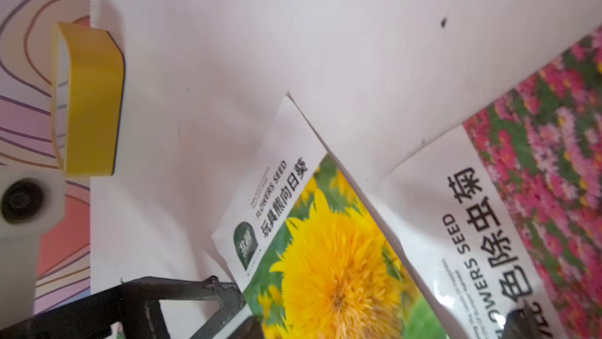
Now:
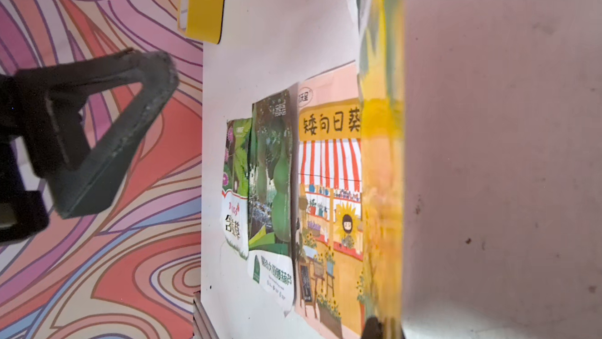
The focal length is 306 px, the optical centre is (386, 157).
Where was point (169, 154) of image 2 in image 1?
[47, 253]
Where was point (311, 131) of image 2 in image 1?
out of view
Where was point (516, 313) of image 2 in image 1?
out of view
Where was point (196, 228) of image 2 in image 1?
hidden
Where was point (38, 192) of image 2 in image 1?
out of view
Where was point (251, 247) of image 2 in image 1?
out of view
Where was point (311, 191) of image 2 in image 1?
out of view
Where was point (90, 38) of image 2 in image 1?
out of view
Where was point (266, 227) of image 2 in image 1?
out of view
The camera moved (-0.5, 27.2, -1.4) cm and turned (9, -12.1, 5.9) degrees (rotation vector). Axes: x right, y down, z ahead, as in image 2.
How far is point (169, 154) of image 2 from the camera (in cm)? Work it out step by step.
Same point in image 1: (47, 253)
Lens distortion: small, but non-square pixels can throw off triangulation
Depth by eye: about 55.3 cm
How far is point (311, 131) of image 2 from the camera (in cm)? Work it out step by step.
Same point in image 1: out of view, so can't triangulate
Depth by eye: about 23.0 cm
